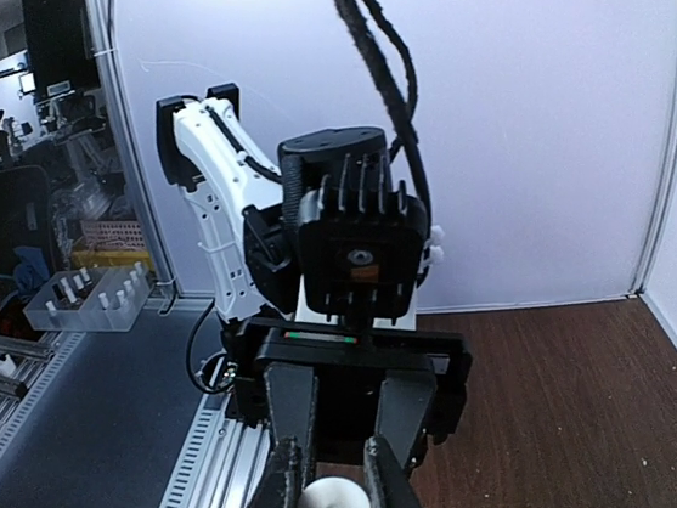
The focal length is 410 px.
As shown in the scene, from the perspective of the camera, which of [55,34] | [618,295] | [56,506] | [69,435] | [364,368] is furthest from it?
[618,295]

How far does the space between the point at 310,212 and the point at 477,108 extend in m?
0.593

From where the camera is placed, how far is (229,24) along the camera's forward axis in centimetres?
56.1

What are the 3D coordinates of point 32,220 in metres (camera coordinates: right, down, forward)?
(-1.025, -0.102, 1.115)

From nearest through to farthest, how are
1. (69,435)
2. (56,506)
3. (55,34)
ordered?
(56,506) → (69,435) → (55,34)

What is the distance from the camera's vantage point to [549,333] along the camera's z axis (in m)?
0.661

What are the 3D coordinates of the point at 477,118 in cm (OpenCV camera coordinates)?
(22.5, -21.6, 61.6)

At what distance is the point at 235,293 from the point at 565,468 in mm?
499

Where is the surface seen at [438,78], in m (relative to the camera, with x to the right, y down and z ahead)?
(0.156, -0.271, 0.588)

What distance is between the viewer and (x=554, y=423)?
1.656 feet

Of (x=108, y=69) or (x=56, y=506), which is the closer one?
(x=56, y=506)

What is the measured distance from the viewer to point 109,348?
0.716 meters

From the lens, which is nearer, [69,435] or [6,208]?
[69,435]

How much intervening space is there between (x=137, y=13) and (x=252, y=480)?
2.418ft

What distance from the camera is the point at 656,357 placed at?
0.560 m

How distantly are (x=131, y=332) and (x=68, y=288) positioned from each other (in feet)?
0.697

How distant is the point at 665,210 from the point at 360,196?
0.834 meters

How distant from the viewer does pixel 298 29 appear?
56.2 centimetres

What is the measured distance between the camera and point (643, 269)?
2.340 feet

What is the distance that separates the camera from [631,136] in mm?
594

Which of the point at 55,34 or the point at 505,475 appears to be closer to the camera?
the point at 505,475

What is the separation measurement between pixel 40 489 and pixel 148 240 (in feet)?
1.680

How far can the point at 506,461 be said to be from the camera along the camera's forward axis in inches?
18.54
